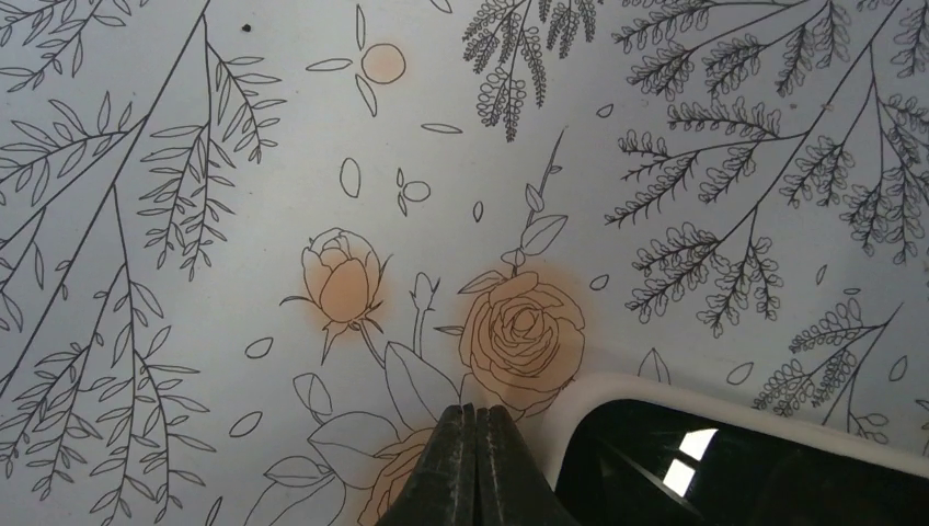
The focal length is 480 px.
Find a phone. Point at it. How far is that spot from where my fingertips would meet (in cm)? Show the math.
Where the fingertips would meet: pixel (475, 433), depth: about 9.5 cm
Phone: pixel (663, 455), depth: about 9.9 cm
Forward = object depth - fingertip depth = 9.9 - 9.5 = 0.4 cm
Right of the fingertips: about 4.0 cm
Down from the fingertips: about 0.6 cm
Total distance = sqrt(forward^2 + right^2 + down^2) = sqrt(0.4^2 + 4.0^2 + 0.6^2) = 4.1 cm
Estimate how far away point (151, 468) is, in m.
0.094
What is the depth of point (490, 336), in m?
0.100
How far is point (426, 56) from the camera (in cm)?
10.2
